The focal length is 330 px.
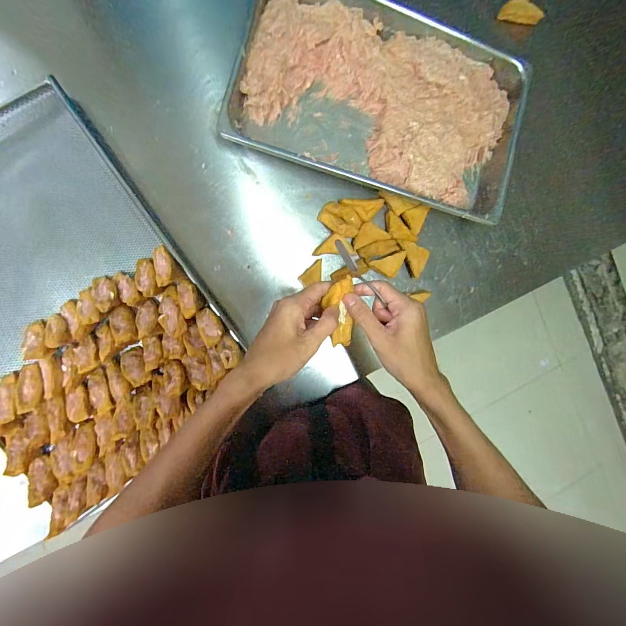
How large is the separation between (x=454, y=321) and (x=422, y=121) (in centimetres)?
40.1

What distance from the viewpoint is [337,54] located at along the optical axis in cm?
58.8

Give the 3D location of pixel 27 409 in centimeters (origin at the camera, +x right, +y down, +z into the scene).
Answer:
(-45.5, 15.2, 54.7)

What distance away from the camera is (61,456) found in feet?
1.89

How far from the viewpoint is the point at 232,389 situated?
0.35 m

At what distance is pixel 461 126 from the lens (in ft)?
2.04

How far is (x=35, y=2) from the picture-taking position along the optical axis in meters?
0.93

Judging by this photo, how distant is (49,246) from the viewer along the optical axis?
2.107ft

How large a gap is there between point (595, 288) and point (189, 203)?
2.40 meters

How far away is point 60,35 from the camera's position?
997mm

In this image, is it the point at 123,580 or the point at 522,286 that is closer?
the point at 123,580

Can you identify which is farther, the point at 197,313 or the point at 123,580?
the point at 197,313

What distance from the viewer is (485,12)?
2.227 ft

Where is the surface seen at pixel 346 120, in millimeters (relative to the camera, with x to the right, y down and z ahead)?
(67, -380, 624)

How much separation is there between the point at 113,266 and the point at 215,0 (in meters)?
0.92

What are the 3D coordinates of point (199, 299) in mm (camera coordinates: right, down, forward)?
(-199, -26, 583)

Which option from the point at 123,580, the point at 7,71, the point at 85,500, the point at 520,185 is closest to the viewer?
the point at 123,580

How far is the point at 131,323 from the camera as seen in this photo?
1.848 feet

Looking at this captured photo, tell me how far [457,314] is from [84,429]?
73.3 centimetres

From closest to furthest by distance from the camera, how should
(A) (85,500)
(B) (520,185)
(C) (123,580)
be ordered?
(C) (123,580) → (A) (85,500) → (B) (520,185)

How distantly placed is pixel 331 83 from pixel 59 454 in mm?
819

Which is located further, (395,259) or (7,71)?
(7,71)

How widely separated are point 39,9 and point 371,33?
3.363ft
